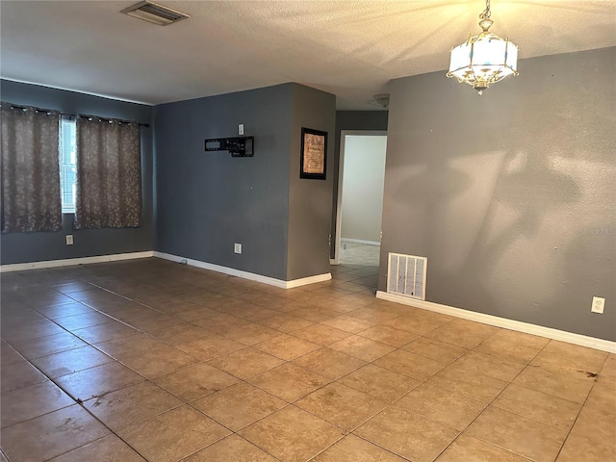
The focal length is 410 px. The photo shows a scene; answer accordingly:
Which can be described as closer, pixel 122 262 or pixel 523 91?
pixel 523 91

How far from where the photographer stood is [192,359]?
271 centimetres

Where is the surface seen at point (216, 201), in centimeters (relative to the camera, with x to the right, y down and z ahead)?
(-120, -38, 538)

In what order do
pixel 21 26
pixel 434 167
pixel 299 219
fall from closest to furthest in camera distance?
pixel 21 26
pixel 434 167
pixel 299 219

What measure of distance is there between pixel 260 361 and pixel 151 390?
0.70 metres

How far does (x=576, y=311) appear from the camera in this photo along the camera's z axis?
3201 mm

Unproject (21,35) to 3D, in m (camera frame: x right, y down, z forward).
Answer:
(-2.19, -1.49, 3.15)

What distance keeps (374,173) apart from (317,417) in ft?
23.0

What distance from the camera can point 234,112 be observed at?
505cm

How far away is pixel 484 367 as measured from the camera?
2.74 metres

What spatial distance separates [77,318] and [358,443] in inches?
105

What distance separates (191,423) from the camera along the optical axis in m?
1.98

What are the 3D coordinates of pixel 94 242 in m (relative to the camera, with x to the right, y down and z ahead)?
(-2.94, 0.15, 5.70)

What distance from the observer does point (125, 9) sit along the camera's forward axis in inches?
103

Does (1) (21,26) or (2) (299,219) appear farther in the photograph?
(2) (299,219)

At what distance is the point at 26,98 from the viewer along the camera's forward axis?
493 centimetres

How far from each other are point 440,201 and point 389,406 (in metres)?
2.20

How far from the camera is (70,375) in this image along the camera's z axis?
2.42 metres

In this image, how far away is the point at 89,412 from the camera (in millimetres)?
2049

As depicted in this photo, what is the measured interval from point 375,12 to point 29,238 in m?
4.84

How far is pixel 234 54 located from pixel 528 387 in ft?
10.7

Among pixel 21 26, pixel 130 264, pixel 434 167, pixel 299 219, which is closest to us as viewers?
pixel 21 26

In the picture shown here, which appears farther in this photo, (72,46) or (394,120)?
(394,120)
